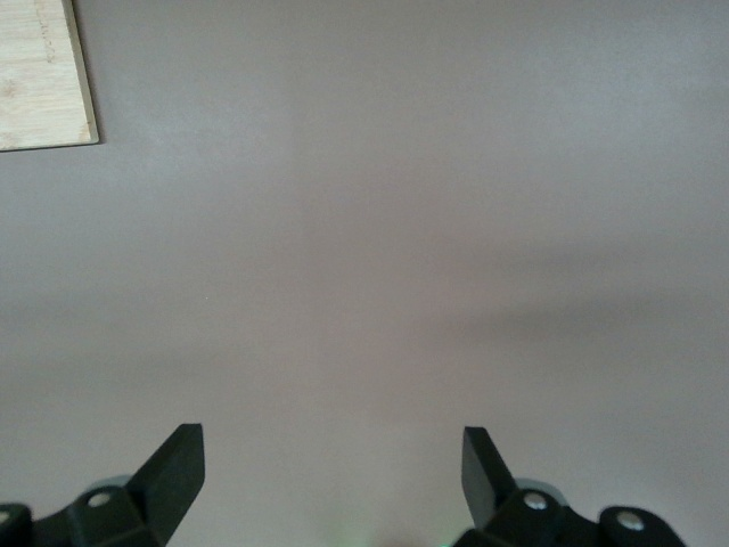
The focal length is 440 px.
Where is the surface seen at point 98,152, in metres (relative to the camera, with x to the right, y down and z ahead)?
(-0.329, -0.151, 0.534)

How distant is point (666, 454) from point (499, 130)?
0.517m

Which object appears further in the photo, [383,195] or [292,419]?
[292,419]

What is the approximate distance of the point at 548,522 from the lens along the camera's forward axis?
97 mm

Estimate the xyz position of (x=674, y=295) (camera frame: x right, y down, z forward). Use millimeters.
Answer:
(401, 27, 570)

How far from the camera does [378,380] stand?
0.601 m

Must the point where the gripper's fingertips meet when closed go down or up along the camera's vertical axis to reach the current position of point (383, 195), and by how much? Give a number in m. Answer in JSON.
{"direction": "up", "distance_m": 0.158}

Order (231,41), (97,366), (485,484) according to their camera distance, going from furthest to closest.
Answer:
(97,366) > (231,41) > (485,484)

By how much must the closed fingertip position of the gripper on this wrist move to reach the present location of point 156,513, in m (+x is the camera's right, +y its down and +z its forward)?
(-0.046, 0.005, -0.046)

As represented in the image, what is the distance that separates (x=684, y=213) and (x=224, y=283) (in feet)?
1.927

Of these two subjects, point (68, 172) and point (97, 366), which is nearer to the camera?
point (68, 172)

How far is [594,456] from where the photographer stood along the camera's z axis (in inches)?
24.65

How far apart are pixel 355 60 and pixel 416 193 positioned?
168 mm

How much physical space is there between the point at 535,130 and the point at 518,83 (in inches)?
2.27

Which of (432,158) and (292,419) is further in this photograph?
(292,419)

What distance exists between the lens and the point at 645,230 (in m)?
0.551

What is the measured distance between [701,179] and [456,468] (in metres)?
0.496

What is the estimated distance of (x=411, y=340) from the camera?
23.12 inches

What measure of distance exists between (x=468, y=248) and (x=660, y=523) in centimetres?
47.6

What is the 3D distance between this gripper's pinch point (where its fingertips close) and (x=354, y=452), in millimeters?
503

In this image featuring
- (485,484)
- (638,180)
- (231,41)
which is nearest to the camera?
(485,484)

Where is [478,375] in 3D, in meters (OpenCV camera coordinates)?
(0.152, 0.136, 0.598)

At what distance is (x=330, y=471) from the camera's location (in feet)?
2.084

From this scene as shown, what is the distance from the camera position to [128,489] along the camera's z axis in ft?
0.379

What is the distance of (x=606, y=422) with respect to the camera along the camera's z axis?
0.613m

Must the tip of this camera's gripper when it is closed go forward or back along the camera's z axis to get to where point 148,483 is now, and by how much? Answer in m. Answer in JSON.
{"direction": "back", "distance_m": 0.051}

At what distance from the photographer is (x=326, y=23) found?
1.639ft
